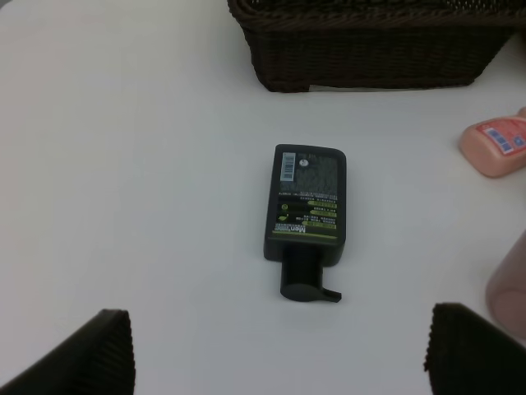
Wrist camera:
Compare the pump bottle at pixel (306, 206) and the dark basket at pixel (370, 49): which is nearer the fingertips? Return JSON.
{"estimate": "pump bottle"}
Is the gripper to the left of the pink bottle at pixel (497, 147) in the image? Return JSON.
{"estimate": true}
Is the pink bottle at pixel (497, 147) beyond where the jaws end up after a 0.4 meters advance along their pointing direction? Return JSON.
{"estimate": false}
